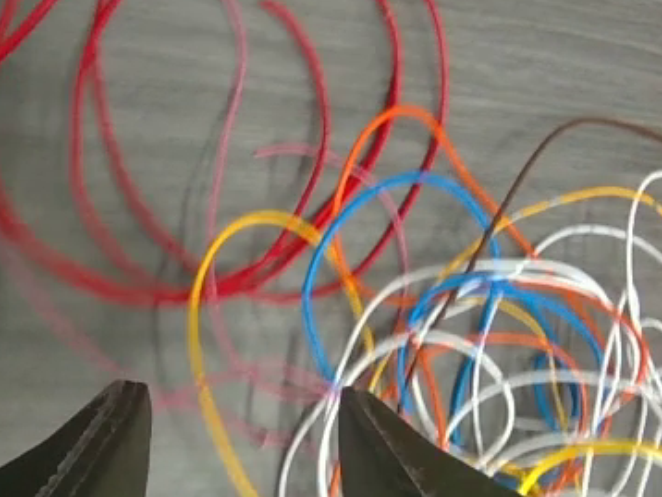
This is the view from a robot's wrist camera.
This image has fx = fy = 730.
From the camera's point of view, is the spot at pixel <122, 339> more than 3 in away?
Yes.
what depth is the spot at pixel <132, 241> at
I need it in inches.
7.7 in.
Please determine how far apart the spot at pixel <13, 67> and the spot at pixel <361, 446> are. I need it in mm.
133 mm.
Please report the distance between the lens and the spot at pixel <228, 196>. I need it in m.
0.206 m.
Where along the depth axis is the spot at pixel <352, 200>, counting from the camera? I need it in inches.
8.7 in.
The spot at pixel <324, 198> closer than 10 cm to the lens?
No.
